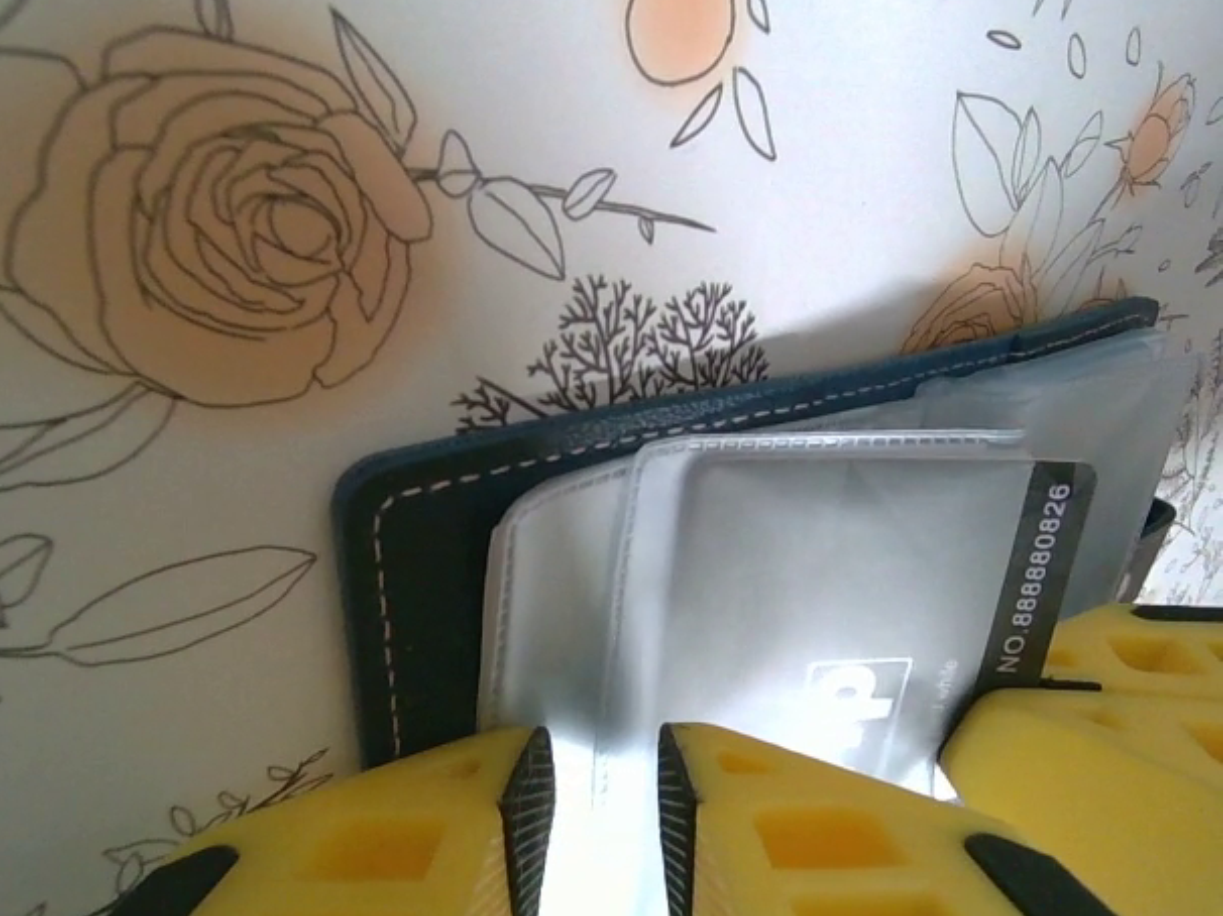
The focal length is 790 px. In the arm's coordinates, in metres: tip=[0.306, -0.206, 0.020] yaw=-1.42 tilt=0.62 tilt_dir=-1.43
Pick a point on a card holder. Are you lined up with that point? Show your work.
Card holder: at (418, 509)
Spot straight below the gripper: (599, 756)
Offset right in the picture ≈ -0.018 m
Offset up in the picture ≈ 0.037 m
Picture right, in the arm's axes = (cos(yaw), sin(yaw)) = (cos(-1.42), sin(-1.42)) = (0.150, -0.989)
Picture up, in the arm's axes = (-sin(yaw), cos(yaw)) = (0.989, 0.150)
Move = offset right × picture right + offset up × picture up = -0.018 × (0.150, -0.989) + 0.037 × (0.989, 0.150) = (0.034, 0.023) m
Goal = tip + move = (0.306, -0.206) + (0.034, 0.023) = (0.340, -0.183) m
Length of the move = √(0.034² + 0.023²) = 0.041 m
Lined up (within 0.02 m)? 0.041 ≥ 0.02, so no
